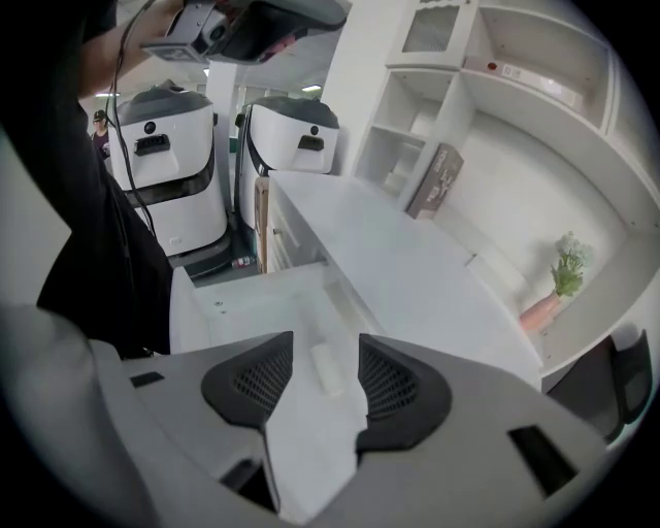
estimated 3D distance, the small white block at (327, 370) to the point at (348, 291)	14.1 cm
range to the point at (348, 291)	23.9 cm
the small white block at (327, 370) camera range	22.9 cm
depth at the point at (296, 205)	35.7 cm
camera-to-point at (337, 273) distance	25.6 cm
